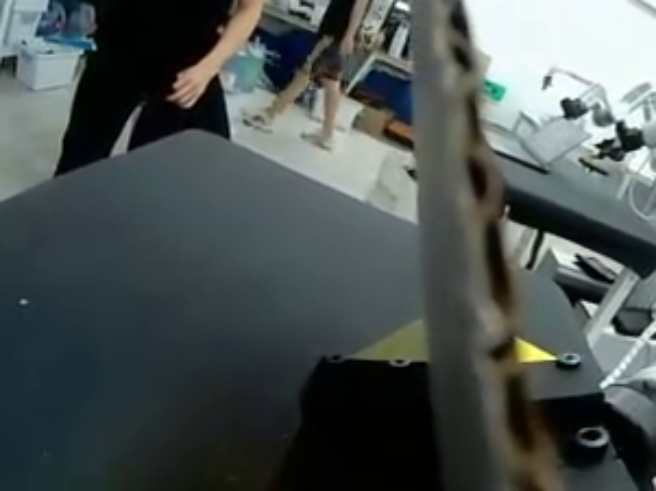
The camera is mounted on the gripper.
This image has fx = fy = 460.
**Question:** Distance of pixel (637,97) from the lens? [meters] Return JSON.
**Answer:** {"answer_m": 1.76}

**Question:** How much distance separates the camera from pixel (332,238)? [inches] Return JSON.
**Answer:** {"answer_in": 23}

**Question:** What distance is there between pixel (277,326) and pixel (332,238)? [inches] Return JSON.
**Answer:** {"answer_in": 8}

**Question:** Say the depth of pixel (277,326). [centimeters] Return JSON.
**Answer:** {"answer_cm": 42}

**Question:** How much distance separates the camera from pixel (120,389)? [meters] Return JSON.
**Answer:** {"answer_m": 0.29}

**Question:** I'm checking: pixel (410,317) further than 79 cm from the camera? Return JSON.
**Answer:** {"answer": false}

